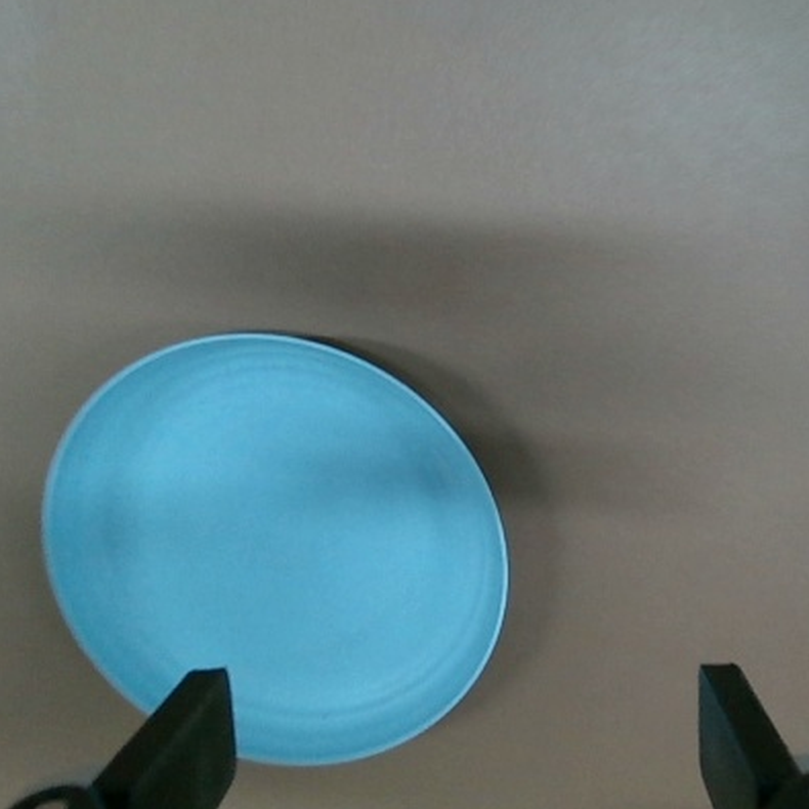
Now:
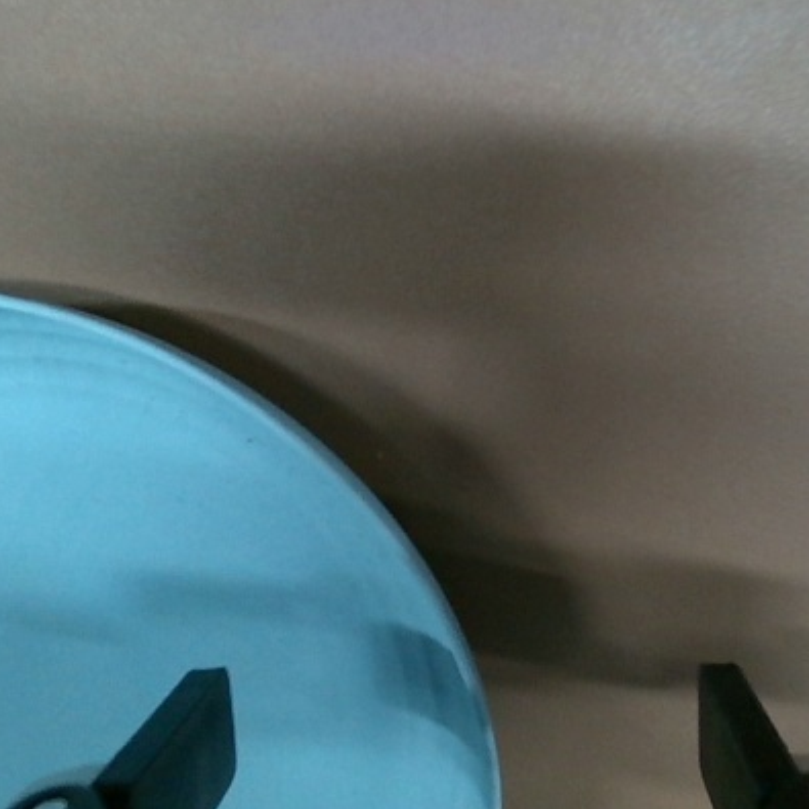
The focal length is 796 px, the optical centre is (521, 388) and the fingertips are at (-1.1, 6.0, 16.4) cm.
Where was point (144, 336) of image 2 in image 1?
[322, 343]
